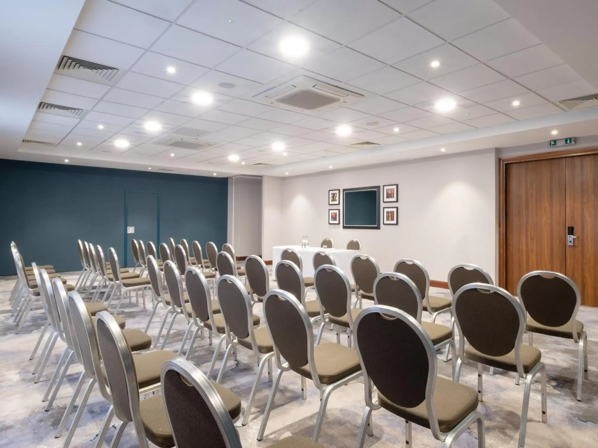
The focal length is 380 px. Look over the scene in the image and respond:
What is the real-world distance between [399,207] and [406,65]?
17.2 ft

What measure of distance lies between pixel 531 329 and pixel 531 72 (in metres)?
2.52

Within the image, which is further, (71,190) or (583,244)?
(71,190)

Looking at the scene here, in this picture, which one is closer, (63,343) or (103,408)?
(103,408)

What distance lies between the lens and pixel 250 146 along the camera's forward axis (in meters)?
7.71

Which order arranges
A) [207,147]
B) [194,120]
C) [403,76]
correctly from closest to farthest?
[403,76] < [194,120] < [207,147]

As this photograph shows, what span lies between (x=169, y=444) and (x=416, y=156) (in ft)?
24.3

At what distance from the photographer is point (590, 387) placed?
2.97 m

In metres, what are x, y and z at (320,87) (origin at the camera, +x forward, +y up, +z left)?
(4.27, 1.52, -0.25)

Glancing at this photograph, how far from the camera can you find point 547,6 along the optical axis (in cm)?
232

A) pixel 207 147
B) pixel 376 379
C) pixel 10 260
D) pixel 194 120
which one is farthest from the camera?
pixel 10 260

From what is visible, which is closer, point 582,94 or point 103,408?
point 103,408

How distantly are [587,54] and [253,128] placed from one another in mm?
4469

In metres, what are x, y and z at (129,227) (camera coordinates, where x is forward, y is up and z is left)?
(11.03, -0.11, 4.77)

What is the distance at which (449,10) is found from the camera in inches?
106

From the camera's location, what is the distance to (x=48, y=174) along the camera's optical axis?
9849 millimetres

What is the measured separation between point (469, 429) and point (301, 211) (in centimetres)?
924

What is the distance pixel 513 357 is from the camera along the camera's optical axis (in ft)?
7.73

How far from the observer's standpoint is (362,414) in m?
2.58

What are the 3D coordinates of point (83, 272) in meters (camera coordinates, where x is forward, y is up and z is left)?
(9.68, -1.20, 5.29)

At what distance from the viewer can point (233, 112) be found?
5.29 meters

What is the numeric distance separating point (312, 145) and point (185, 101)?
335cm

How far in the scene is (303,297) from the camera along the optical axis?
3.49m
